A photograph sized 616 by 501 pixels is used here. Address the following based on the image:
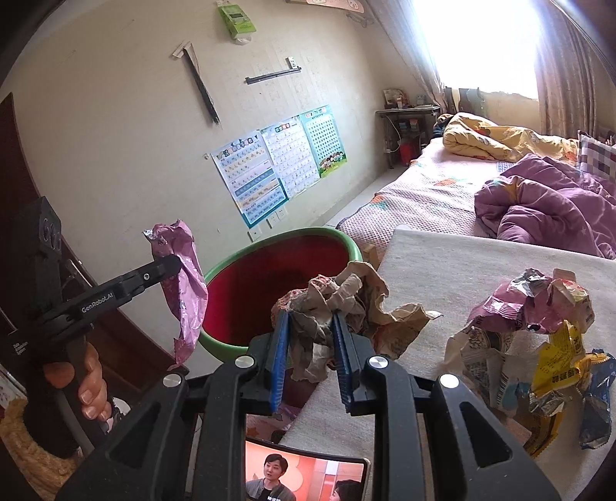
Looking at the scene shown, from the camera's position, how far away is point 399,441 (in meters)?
0.043

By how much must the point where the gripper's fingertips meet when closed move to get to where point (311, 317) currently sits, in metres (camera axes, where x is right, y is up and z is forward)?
(0.000, 0.009, -0.015)

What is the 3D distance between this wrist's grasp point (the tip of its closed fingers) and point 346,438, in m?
0.145

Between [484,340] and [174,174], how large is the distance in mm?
1452

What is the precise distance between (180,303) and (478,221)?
105.0 cm

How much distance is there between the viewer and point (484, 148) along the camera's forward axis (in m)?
1.139

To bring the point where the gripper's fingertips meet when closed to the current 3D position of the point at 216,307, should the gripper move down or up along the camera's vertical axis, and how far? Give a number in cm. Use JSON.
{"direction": "down", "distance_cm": 3.8}

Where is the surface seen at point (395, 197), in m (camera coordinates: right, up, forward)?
(0.431, 0.310, 1.089)

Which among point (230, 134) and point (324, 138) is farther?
point (324, 138)

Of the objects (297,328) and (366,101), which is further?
(366,101)

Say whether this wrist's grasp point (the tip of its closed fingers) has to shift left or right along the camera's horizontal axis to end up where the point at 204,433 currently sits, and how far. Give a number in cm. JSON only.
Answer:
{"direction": "left", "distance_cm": 2.8}

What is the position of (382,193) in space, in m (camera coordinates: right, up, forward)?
(0.387, 0.346, 1.158)

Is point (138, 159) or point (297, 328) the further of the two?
point (138, 159)

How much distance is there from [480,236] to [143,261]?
1677mm

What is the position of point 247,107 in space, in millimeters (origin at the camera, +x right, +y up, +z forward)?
(-403, 1007, 1294)

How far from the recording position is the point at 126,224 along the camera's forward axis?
3.326ft

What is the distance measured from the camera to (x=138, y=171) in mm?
980

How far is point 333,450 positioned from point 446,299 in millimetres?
215

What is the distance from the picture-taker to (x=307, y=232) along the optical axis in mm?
383

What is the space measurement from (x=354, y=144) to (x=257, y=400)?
2401mm

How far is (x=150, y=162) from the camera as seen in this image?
101.4cm

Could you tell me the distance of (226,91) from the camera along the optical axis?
3.797 feet

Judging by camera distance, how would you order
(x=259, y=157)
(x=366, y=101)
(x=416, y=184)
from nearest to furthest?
(x=416, y=184)
(x=259, y=157)
(x=366, y=101)

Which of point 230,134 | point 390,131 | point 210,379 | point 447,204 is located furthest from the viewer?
point 390,131

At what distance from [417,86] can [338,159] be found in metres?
1.457

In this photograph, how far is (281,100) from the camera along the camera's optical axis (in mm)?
1441

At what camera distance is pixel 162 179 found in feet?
3.591
